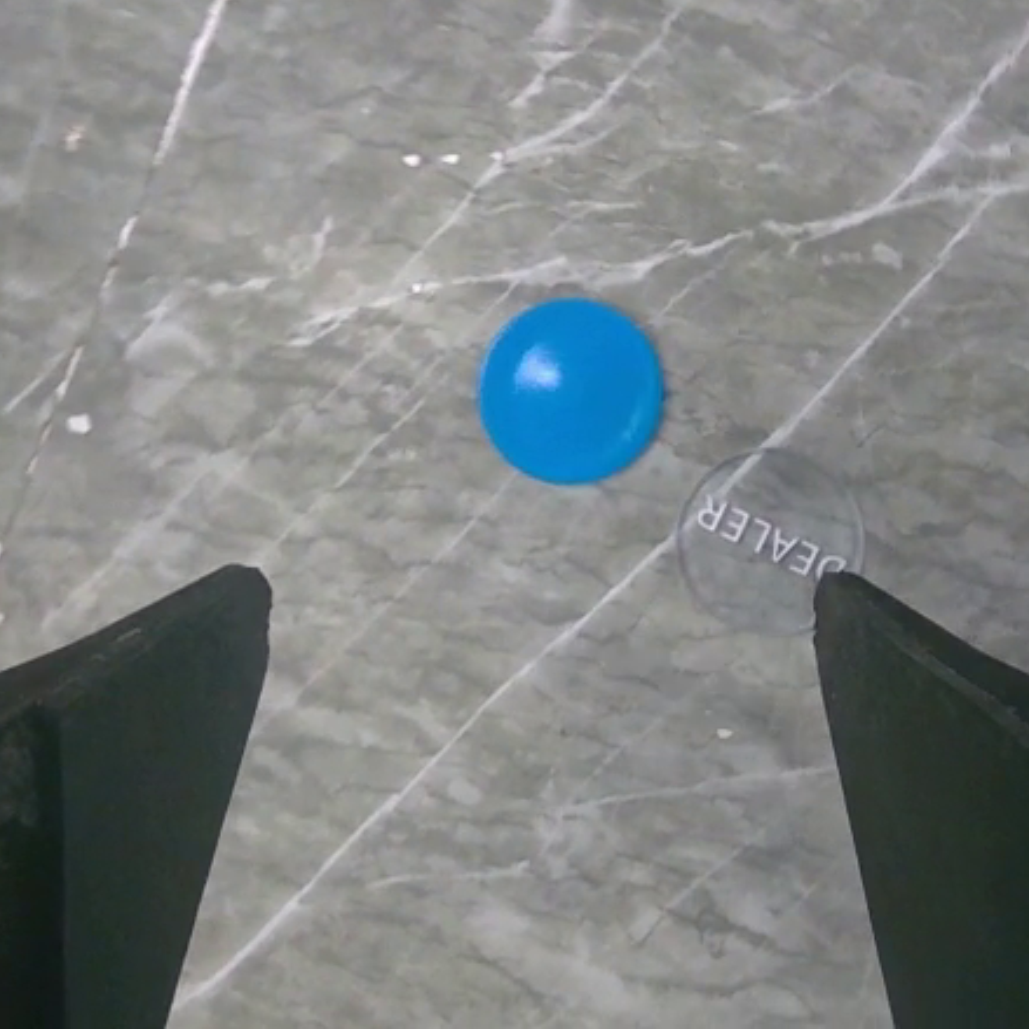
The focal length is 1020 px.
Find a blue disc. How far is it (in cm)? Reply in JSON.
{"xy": [573, 383], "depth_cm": 27.6}
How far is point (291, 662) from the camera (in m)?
0.287
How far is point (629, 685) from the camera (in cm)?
28.0
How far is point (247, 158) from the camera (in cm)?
28.6
